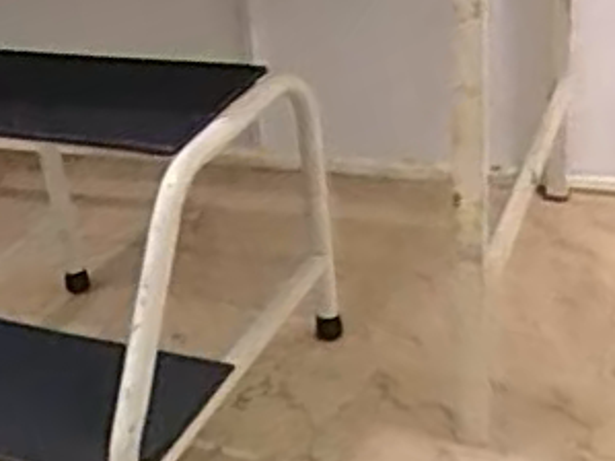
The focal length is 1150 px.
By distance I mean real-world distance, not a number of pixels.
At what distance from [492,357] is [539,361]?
0.083 meters

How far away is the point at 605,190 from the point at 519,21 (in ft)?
1.024

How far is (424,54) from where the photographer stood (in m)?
1.578

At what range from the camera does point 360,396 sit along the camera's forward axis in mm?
1310

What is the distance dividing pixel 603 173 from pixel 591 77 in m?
0.154

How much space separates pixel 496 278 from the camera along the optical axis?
148.9 cm

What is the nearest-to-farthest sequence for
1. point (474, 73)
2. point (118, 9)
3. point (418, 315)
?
point (474, 73), point (418, 315), point (118, 9)

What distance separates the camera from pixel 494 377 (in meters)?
1.308

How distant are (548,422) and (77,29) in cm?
92.6

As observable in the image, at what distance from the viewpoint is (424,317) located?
1.401m

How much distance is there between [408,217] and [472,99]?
48.1 centimetres

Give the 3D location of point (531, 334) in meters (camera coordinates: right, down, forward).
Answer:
(0.271, 0.126, 1.424)

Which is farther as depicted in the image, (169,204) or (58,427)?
(58,427)

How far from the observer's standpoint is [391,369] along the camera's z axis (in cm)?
134.7

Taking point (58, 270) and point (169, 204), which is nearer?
point (169, 204)

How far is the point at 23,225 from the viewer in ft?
5.984

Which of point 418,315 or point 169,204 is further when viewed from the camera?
point 418,315

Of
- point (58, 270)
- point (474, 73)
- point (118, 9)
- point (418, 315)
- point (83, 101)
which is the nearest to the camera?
point (474, 73)

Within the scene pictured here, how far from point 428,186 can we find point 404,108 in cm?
14.8

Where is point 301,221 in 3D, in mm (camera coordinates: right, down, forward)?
(-10, -14, 1691)

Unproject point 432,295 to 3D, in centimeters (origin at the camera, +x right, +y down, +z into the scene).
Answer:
(15.2, 7.9, 142.3)

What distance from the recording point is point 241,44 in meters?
1.693

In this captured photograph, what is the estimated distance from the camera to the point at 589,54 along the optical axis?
71.57 inches
